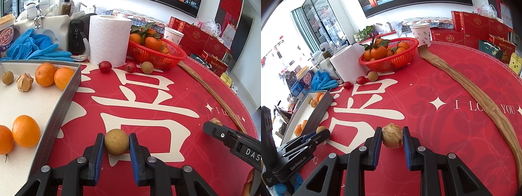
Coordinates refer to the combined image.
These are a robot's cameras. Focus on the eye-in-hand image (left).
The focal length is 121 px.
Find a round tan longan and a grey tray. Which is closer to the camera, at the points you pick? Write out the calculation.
Round tan longan: at (116, 144), depth ~ 10.6 cm
Grey tray: at (64, 100), depth ~ 13.0 cm
Comparison: 10.6 < 13.0
Closer: round tan longan
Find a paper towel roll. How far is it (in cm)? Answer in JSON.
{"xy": [107, 39], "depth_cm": 18.5}
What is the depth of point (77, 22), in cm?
19.3
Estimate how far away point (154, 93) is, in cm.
19.9
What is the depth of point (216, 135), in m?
0.12
